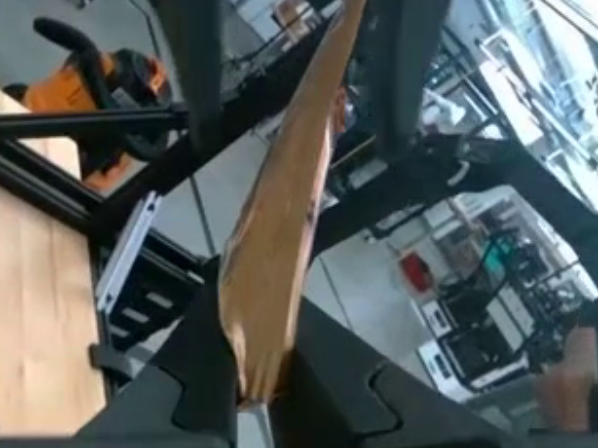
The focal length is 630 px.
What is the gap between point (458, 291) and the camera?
5166mm

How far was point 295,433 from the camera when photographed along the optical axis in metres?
0.08

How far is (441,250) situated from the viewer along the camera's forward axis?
5454 millimetres

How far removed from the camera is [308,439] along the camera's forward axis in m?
0.07

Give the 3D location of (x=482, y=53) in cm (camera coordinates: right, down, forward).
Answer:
(137.8, -131.7, 510.5)

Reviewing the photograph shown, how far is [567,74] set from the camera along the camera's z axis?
445.9cm

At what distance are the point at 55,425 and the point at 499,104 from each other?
4901 millimetres

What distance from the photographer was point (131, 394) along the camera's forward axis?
6.6cm

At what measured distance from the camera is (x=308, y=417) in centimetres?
7.4

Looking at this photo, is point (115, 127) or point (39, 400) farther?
point (115, 127)

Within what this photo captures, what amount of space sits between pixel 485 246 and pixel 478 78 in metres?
1.31

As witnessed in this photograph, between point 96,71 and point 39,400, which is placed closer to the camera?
point 39,400

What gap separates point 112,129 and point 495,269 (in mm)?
4794

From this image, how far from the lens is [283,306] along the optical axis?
0.285ft

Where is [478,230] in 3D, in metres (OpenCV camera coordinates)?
(1.411, 0.051, 5.399)

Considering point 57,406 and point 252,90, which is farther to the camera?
point 252,90

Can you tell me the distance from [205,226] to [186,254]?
8.083 feet
